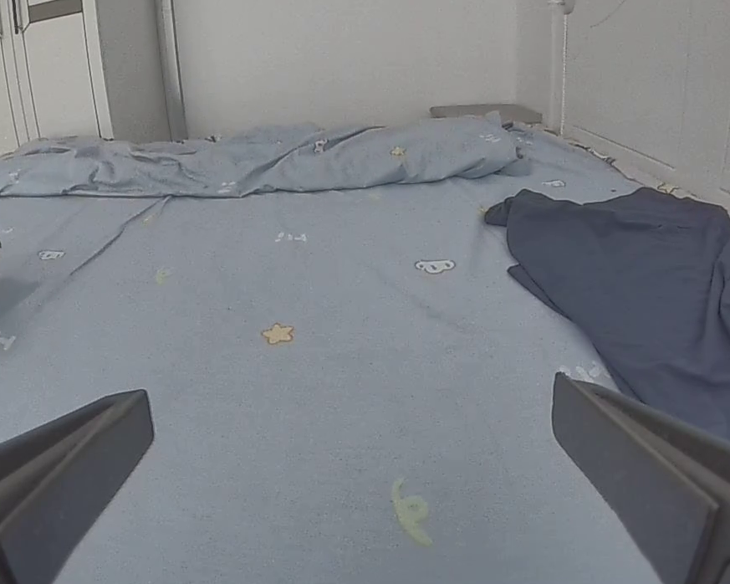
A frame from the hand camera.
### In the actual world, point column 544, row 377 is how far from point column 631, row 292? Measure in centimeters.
Roughly 18.6 centimeters.

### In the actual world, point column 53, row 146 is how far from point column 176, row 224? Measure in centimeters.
Roughly 76.7 centimeters.

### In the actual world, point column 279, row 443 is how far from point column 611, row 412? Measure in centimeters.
Roughly 30.0 centimeters.

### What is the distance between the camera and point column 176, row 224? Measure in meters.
The camera is 0.722 meters from point column 176, row 224.

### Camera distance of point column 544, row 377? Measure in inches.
Looks like 15.3 inches.

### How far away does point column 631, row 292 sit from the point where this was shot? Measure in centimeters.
It's 47.4 centimeters away.

